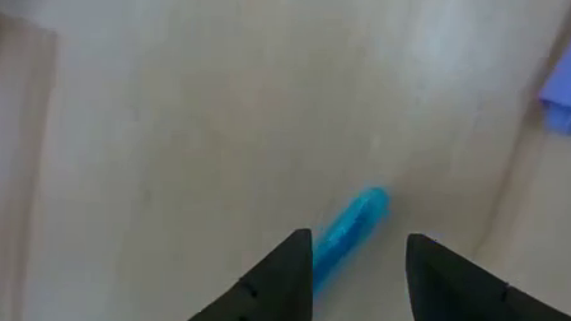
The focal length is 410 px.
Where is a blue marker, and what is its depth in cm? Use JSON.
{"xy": [342, 237], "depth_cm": 12.5}
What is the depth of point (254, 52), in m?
0.12
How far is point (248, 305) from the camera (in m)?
0.07
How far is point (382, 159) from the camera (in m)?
0.12
